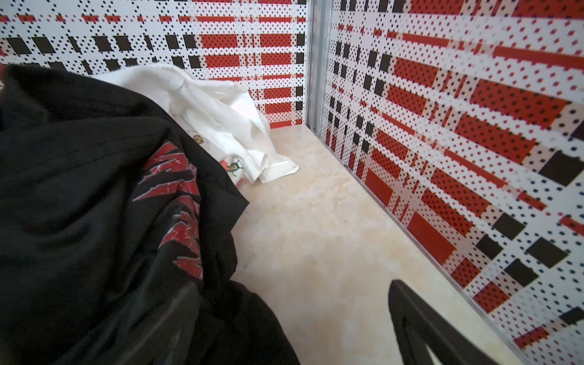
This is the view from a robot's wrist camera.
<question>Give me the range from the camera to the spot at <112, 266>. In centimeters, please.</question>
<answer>Around 9.2cm.</answer>
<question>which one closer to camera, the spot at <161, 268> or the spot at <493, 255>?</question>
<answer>The spot at <161, 268>.</answer>
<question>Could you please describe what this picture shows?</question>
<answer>A crumpled black cloth with a red design and a white cloth lie on a beige surface beside red, black and white patterned panels, with dark gripper tips at the bottom edge.</answer>
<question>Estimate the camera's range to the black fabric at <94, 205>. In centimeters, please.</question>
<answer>Around 9.6cm.</answer>
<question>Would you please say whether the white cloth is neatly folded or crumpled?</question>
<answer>Crumpled</answer>
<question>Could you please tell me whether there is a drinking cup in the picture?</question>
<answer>No, there isn't.</answer>
